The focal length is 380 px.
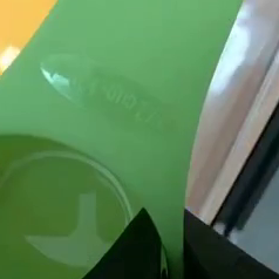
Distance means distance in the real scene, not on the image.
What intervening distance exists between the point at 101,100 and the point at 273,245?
23.5 cm

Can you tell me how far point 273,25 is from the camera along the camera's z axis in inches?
9.34

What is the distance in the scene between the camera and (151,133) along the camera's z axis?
7.9 cm

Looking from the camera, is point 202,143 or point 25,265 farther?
point 202,143

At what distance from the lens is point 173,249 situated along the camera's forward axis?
0.271ft

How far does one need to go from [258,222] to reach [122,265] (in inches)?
8.62

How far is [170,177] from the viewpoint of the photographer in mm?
80

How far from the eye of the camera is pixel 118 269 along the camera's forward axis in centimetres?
6.7

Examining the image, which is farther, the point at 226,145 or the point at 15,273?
the point at 226,145

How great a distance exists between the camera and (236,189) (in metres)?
0.261

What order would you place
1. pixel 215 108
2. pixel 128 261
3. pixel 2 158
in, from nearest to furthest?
pixel 128 261, pixel 2 158, pixel 215 108

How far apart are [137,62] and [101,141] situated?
1.8 centimetres

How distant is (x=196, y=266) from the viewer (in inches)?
2.88

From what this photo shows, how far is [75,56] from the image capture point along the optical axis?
7.7 centimetres

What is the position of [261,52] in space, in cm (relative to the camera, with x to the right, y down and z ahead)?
(7.6, -5.4, 24.1)

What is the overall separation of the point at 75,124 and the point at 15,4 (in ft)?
0.384

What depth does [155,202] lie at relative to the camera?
3.16 inches

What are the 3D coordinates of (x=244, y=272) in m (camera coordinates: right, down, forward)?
(0.018, 0.023, 0.066)

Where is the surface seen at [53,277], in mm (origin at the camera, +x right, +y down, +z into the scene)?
(-30, 48, 128)

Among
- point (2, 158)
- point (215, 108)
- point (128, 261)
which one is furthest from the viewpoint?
point (215, 108)

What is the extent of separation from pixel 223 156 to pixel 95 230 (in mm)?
148

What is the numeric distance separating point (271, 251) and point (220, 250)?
0.220 metres
